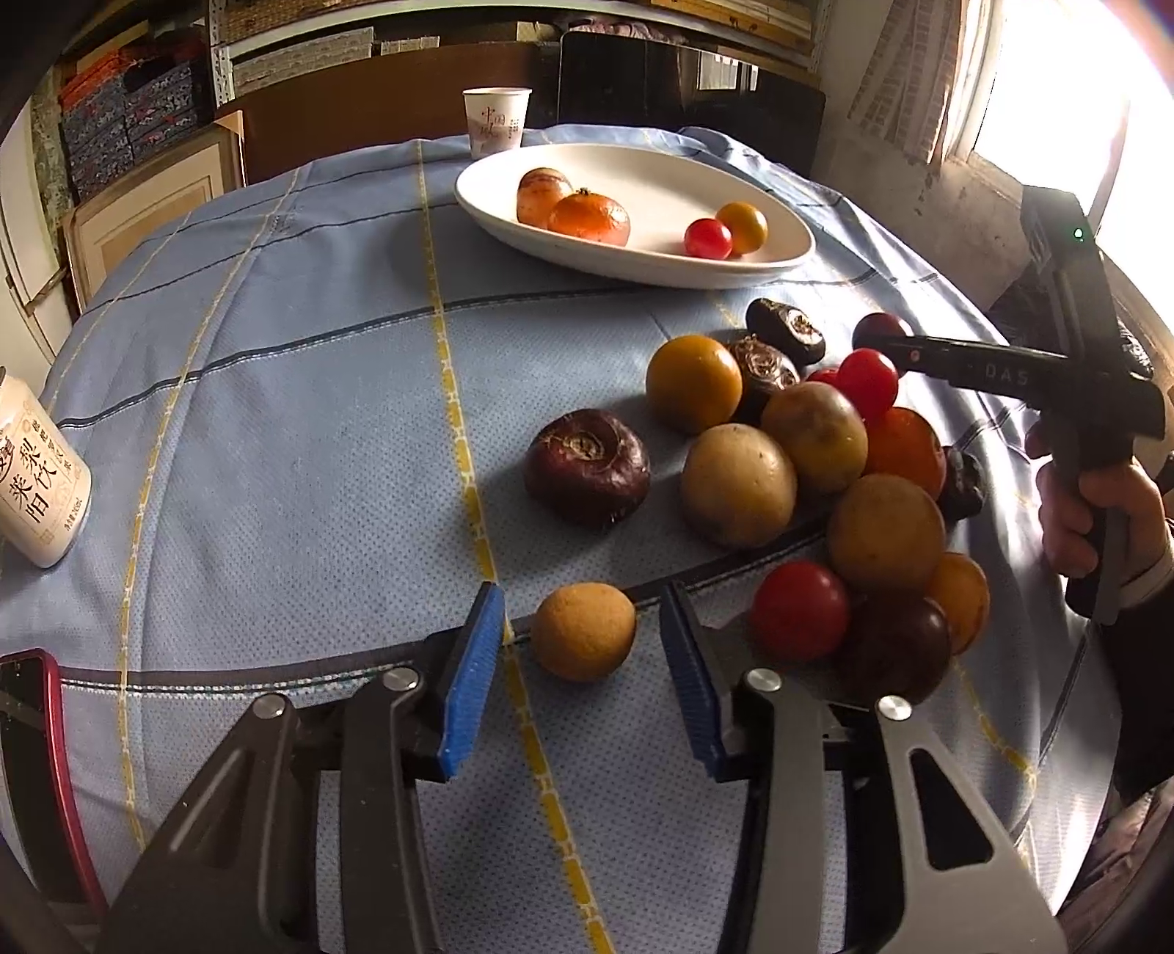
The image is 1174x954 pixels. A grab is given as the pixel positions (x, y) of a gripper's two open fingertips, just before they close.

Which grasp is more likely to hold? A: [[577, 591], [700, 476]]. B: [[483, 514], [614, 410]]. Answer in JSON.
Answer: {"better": "B", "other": "slips"}

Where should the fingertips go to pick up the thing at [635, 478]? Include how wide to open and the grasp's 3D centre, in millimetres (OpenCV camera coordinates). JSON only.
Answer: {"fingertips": [[518, 540], [638, 432]], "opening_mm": 64, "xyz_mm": [1, -1, 155]}

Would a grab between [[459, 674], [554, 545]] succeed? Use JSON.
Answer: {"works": false, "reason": "slips"}

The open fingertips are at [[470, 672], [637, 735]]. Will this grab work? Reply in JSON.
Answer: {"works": false, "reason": "slips"}

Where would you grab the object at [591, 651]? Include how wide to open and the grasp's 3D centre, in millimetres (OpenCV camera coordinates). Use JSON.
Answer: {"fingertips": [[497, 612], [657, 668]], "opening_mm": 49, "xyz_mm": [-1, 45, 123]}

